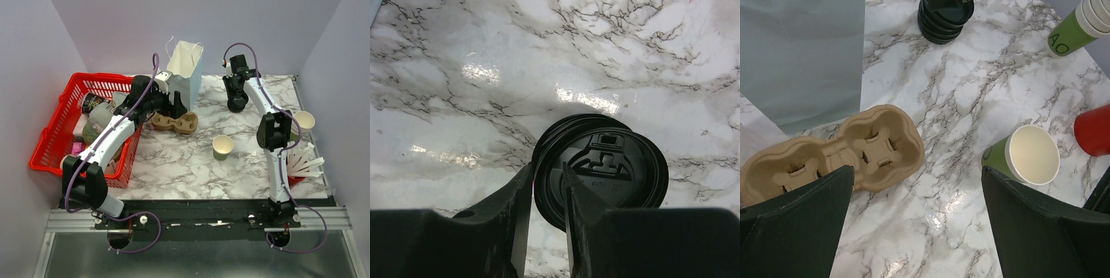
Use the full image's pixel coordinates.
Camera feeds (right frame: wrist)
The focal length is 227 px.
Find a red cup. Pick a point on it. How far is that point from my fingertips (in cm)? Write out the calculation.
Where the fingertips would meet: at (916, 170), depth ≈ 14.9 cm
Red cup: at (1094, 131), depth ≈ 46.8 cm
Forward = object depth - fingertip depth = 46.8 - 14.9 = 31.9 cm
Right of the fingertips ≈ 35.8 cm
Down from the fingertips ≈ -4.1 cm
Total distance = √(forward² + right² + down²) = √(31.9² + 35.8² + (-4.1)²) = 48.1 cm
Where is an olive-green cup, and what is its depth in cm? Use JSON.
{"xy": [1027, 156], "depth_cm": 32.7}
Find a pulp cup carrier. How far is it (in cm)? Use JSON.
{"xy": [838, 151], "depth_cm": 28.3}
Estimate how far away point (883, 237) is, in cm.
34.0
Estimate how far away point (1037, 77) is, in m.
0.513
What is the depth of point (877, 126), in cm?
32.4
